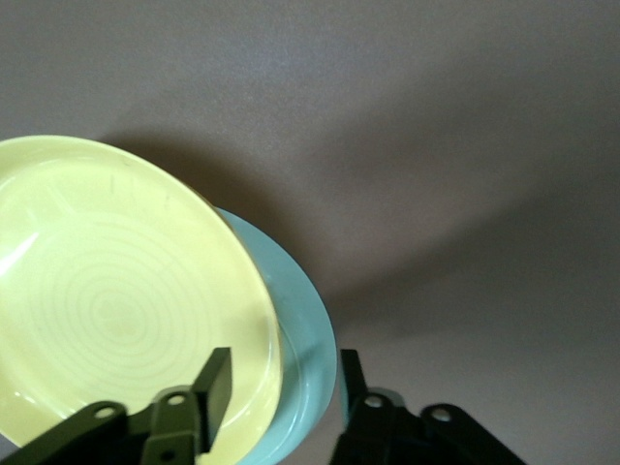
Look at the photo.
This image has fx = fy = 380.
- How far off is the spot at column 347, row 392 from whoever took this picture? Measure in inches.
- It's 4.9 in away.
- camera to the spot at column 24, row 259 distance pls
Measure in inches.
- 7.8 in, roughly.
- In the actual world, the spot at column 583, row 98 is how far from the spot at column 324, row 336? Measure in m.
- About 0.156 m apart.
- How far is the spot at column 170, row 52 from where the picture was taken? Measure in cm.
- Roughly 17.4 cm from the viewpoint.
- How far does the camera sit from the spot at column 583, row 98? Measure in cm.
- Depth: 15.2 cm.
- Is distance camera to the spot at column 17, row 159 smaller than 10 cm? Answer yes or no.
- no
